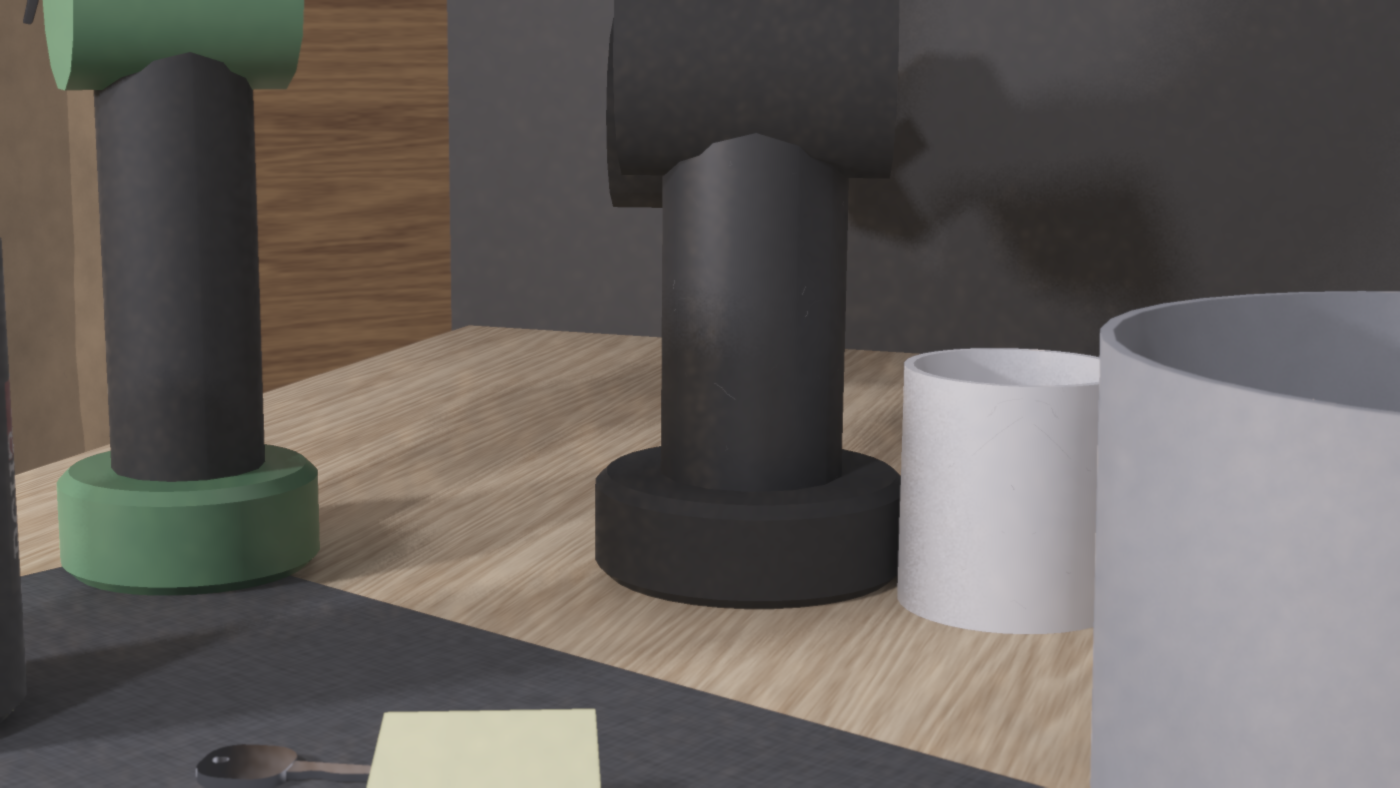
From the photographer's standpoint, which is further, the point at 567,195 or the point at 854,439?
the point at 567,195

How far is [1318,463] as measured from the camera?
37.6 centimetres

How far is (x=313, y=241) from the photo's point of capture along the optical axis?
4.240 meters

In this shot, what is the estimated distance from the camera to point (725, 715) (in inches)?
20.94

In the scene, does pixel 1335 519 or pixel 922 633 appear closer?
pixel 1335 519

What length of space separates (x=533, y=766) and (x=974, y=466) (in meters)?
0.236

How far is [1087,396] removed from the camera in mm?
602

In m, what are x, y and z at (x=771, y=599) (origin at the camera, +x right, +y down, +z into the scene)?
(0.023, 0.067, 0.631)

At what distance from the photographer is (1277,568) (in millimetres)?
387

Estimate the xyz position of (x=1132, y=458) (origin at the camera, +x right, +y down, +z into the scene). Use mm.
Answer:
(95, 14, 427)

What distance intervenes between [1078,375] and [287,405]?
45.3 centimetres

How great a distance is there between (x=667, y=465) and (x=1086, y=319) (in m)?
0.499

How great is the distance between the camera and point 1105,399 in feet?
1.466

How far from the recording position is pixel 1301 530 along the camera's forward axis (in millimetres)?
381

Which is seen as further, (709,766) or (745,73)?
(745,73)

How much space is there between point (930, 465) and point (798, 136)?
0.114 m

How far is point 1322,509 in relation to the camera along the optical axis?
37.7 centimetres
